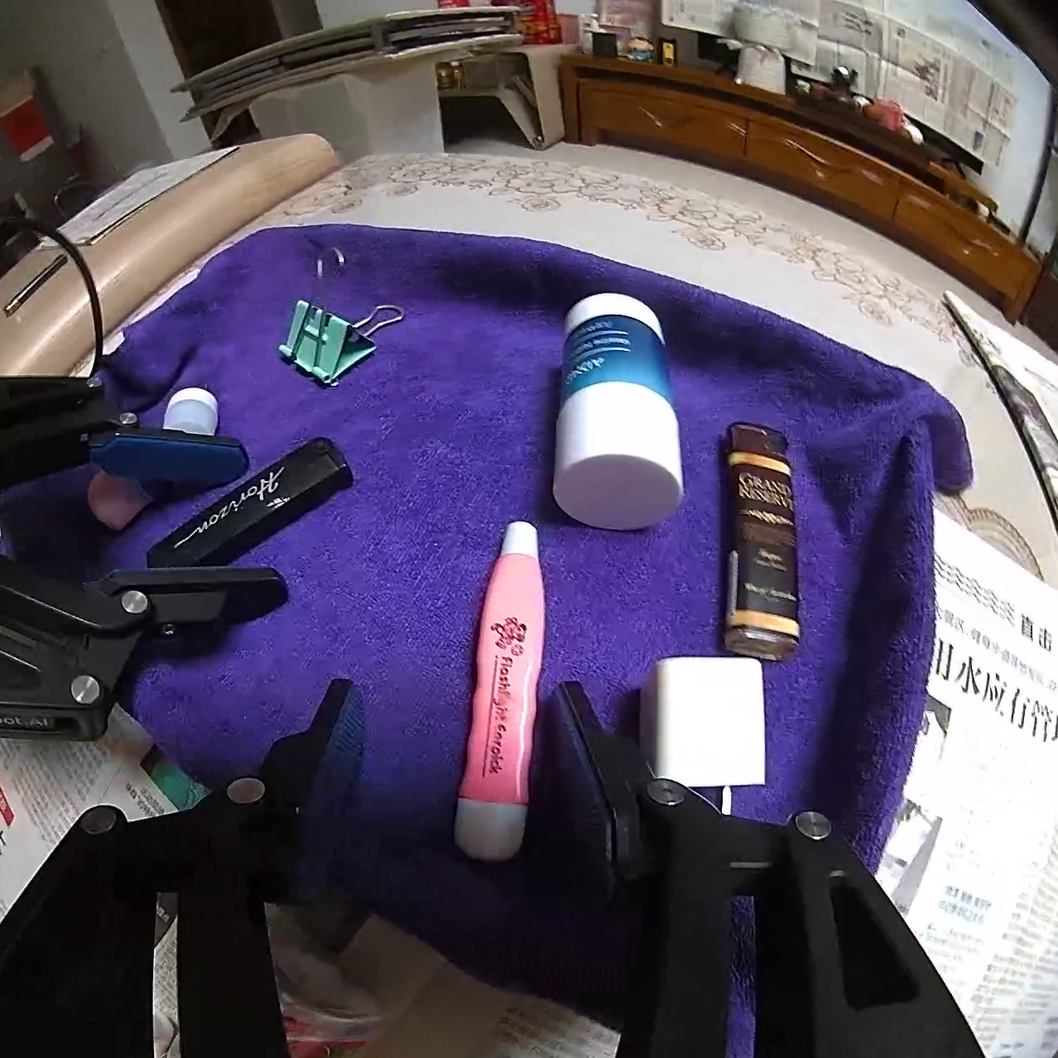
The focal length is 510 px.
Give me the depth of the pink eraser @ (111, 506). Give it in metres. 0.165
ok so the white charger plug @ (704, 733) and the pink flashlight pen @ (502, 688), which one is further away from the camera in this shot pink flashlight pen
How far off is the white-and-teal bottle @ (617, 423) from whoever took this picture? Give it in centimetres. 12.1
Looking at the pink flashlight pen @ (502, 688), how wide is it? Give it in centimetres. 1.5
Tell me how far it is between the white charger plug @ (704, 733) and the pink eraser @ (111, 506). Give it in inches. 8.2
